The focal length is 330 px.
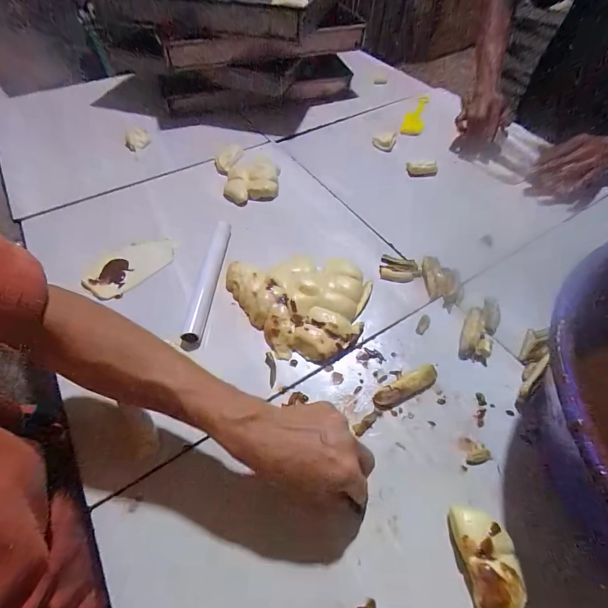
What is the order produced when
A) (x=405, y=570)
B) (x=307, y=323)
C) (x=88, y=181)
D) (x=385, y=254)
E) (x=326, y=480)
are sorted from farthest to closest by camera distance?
(x=88, y=181) → (x=385, y=254) → (x=307, y=323) → (x=405, y=570) → (x=326, y=480)

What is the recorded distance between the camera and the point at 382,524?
331 mm

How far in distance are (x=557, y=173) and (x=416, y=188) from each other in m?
0.264

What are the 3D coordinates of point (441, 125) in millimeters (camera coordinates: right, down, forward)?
(308, -401, 750)

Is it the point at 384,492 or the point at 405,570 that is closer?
the point at 405,570

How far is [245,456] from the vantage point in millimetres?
276

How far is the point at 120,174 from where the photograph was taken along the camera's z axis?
663 mm

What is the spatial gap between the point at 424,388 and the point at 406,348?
5.8 cm

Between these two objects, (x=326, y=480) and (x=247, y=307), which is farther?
(x=247, y=307)

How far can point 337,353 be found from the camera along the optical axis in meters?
0.430

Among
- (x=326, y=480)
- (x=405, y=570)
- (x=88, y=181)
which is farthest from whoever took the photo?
(x=88, y=181)

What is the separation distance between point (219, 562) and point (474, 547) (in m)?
0.235

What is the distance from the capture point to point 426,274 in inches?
20.11

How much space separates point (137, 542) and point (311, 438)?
209 mm

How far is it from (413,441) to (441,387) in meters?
0.077

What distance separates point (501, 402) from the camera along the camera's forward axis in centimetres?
40.1

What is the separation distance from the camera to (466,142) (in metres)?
0.711

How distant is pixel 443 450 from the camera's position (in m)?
0.370

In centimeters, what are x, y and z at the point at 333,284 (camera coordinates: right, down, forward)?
(4.2, -2.8, 48.1)

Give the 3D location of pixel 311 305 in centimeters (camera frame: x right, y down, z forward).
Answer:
(1.0, 0.3, 45.6)

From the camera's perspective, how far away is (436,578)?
0.304m

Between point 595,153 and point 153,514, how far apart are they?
0.848 m

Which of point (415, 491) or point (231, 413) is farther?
point (415, 491)
